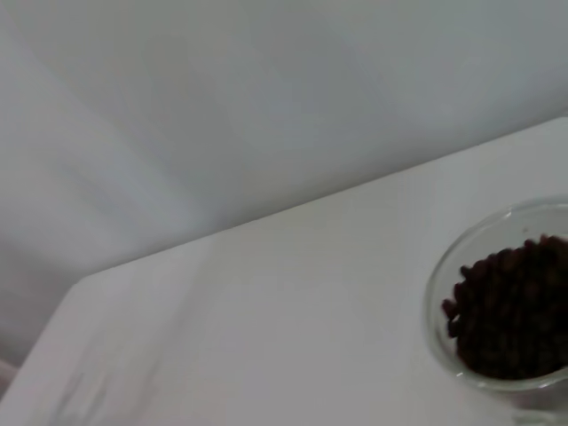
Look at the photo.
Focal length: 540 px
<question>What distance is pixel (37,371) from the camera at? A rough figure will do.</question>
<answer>743 mm.</answer>
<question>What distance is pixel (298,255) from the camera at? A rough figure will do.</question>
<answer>486 mm.</answer>
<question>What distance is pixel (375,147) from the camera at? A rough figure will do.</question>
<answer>477 mm.</answer>
